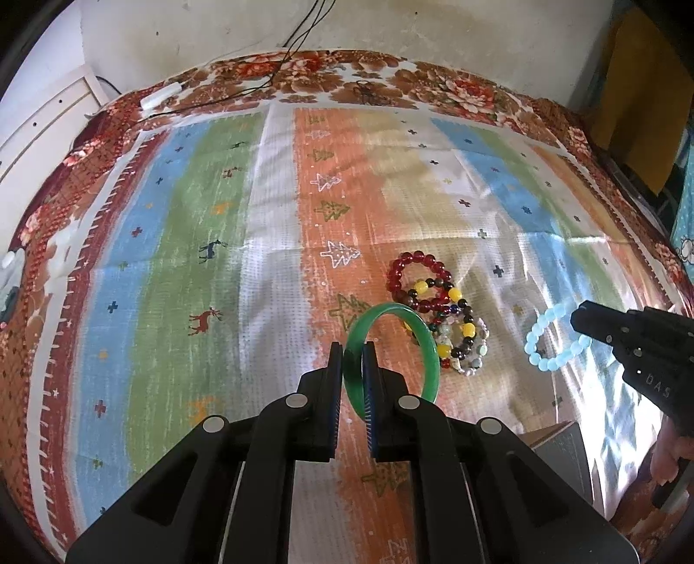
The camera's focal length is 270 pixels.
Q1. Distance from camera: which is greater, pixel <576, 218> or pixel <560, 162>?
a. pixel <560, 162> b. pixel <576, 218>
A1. a

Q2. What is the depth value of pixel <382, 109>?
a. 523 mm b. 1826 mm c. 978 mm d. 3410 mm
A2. a

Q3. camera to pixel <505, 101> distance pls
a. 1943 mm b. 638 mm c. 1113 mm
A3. b

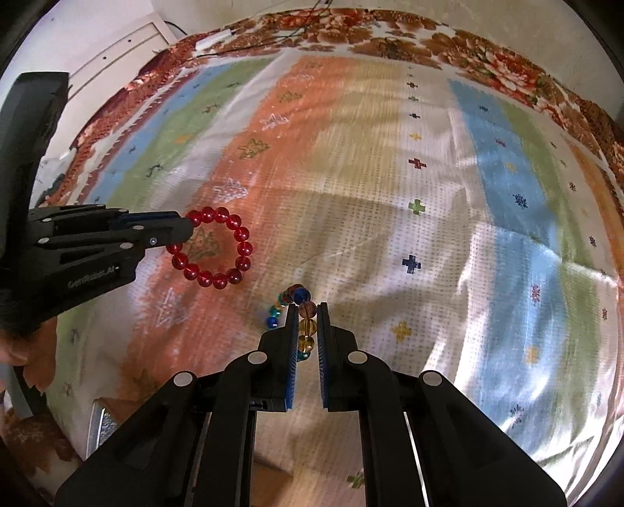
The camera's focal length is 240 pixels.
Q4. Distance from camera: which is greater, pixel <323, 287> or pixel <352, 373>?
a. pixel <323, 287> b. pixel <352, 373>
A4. a

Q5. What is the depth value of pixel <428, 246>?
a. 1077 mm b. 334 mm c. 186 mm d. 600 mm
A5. c

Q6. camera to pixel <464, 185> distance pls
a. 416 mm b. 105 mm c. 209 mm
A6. c

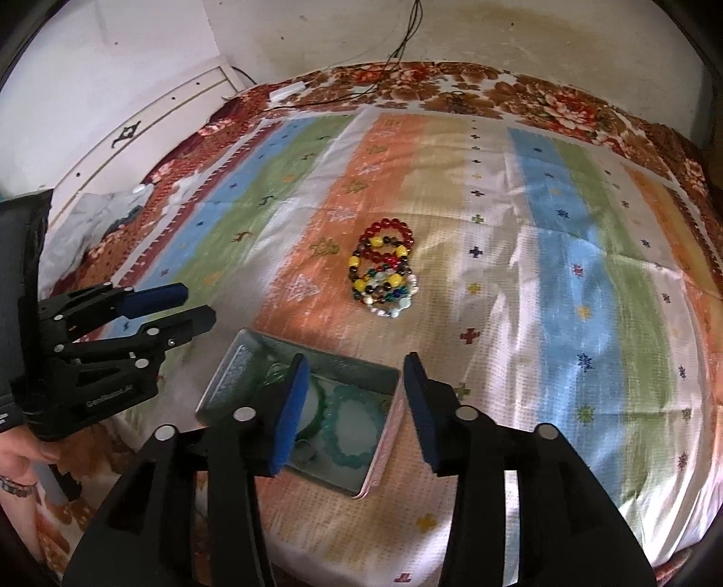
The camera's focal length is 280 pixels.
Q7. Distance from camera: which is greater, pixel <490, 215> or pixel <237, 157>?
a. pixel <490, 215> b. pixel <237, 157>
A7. b

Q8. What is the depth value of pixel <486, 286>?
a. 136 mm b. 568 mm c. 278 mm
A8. c

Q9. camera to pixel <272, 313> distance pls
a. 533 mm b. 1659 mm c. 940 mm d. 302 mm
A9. d

